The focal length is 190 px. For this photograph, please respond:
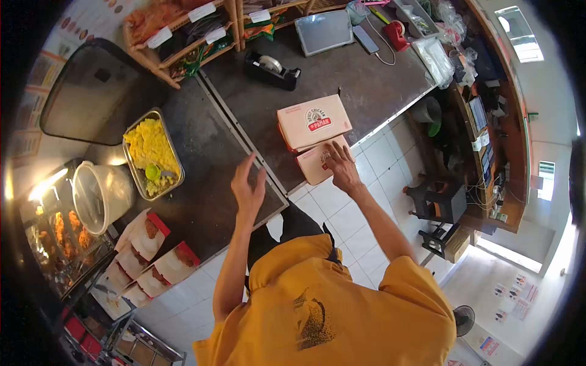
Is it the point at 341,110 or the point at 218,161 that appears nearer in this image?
the point at 341,110

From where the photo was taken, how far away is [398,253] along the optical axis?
41.0cm

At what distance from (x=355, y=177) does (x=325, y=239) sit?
8.51 inches

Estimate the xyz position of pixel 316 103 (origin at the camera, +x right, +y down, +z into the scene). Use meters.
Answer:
(0.049, -0.208, 0.470)

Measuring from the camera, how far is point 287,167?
663 mm

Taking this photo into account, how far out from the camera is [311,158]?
0.605 meters

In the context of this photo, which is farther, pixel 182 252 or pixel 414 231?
pixel 414 231

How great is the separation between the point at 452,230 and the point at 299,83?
6.961ft

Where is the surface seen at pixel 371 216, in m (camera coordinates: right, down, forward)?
(0.203, 0.097, 0.491)

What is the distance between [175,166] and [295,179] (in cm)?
42.8

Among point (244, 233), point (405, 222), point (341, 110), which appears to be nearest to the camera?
point (244, 233)

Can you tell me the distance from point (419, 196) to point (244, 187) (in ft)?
5.851

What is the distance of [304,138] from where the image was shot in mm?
473

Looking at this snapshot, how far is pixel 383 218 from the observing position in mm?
473

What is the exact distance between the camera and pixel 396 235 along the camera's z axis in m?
0.440

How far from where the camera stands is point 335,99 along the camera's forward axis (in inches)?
18.83

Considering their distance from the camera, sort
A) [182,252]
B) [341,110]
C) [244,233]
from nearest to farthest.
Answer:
[244,233]
[341,110]
[182,252]

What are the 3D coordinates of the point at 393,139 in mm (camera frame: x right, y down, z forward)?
(938, -414, 1657)

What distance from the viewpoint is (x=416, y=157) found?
163.6cm

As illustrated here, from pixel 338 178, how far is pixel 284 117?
0.807 feet

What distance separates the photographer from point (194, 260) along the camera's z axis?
1.995ft

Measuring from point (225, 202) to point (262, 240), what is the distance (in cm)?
52.1
